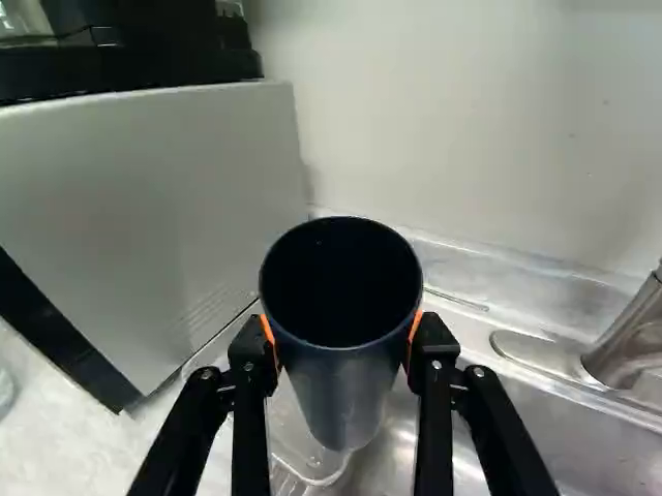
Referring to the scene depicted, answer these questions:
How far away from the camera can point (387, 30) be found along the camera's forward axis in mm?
324

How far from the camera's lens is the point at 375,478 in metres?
0.298

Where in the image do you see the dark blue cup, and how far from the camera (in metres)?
(349, 397), 0.125 metres

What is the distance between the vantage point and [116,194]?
0.212 metres

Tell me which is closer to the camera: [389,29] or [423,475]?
[423,475]

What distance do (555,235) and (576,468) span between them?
0.328 metres

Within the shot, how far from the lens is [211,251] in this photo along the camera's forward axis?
31.2 cm

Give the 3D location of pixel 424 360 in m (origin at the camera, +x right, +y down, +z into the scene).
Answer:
(0.041, 0.050, 0.121)

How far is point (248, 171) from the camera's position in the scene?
0.328 m

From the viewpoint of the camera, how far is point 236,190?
0.319 meters

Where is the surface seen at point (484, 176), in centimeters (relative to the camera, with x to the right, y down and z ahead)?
(21.0, -12.0, 35.8)

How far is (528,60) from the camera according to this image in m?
0.275

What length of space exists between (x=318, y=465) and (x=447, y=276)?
1.104ft

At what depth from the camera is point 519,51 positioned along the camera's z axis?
10.79 inches

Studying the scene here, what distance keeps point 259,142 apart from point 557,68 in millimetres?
361

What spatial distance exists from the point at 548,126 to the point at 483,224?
0.485 feet

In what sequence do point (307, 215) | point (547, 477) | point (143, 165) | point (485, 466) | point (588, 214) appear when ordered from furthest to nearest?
point (307, 215) → point (588, 214) → point (143, 165) → point (485, 466) → point (547, 477)

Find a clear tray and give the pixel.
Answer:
(292, 439)

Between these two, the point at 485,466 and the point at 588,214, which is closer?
the point at 485,466
